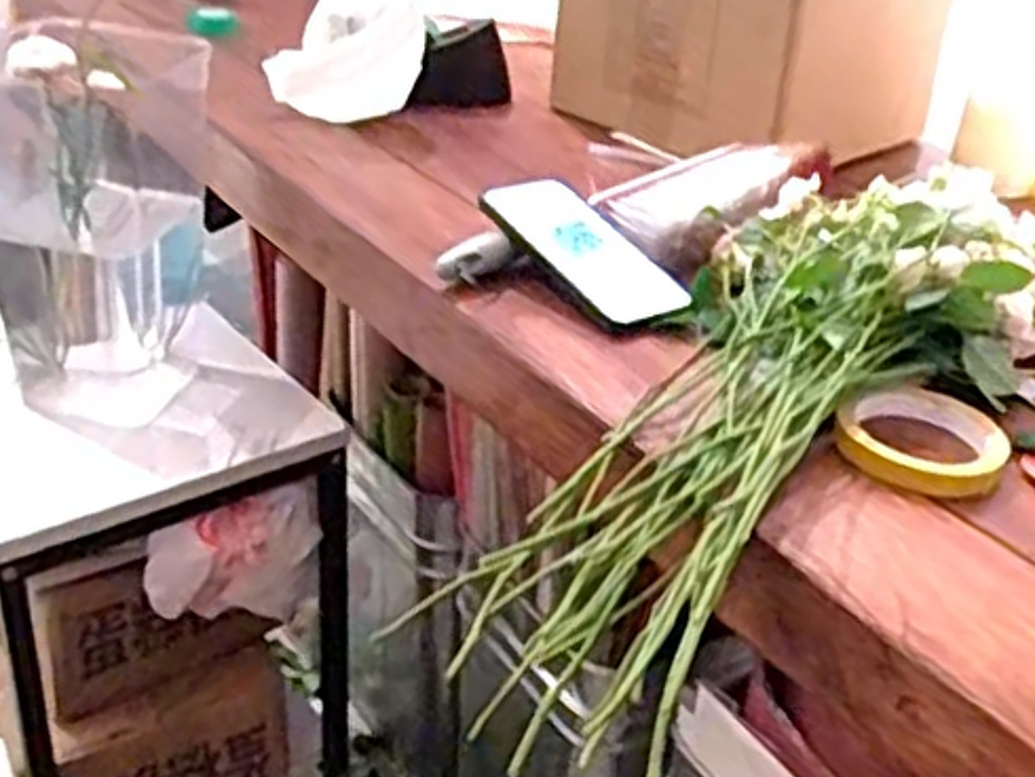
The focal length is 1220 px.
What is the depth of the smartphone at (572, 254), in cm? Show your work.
Edges: (504, 185), (659, 320)
Physical size across the line of sight ≈ 14.4 cm
Size in the image = sqrt((659 - 504)^2 + (320 - 185)^2) = 206 px
Depth = focal length * physical size / size in the image = 1220 * 14.4 / 206 = 85.3 cm
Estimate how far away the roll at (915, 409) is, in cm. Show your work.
Edges: (836, 416), (1006, 467)
Physical size across the line of sight ≈ 10.3 cm
Size in the image = sqrt((1006 - 836)^2 + (467 - 416)^2) = 177 px
Depth = focal length * physical size / size in the image = 1220 * 10.3 / 177 = 71.0 cm
